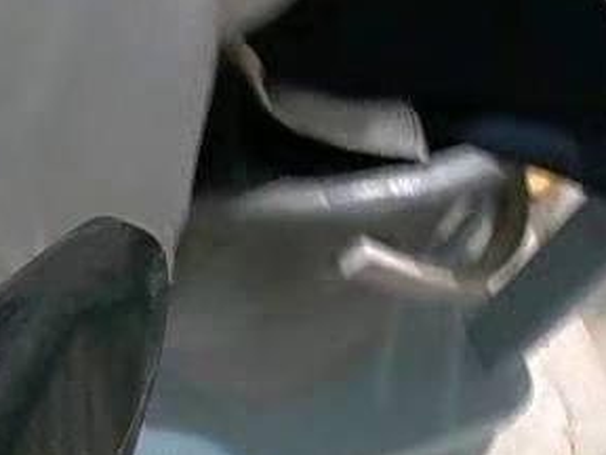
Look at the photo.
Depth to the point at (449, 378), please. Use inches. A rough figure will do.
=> approx. 23 in
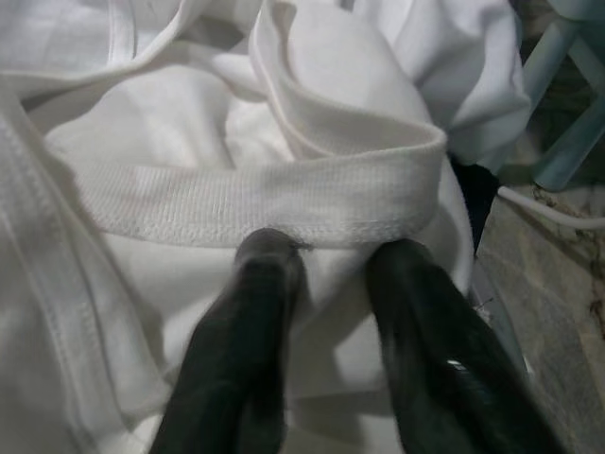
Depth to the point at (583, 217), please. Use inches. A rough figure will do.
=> approx. 36 in
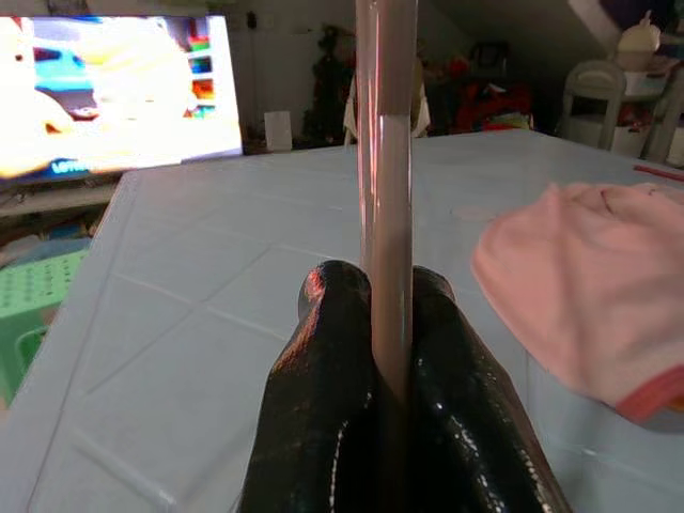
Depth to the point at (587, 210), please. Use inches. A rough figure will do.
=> approx. 11 in
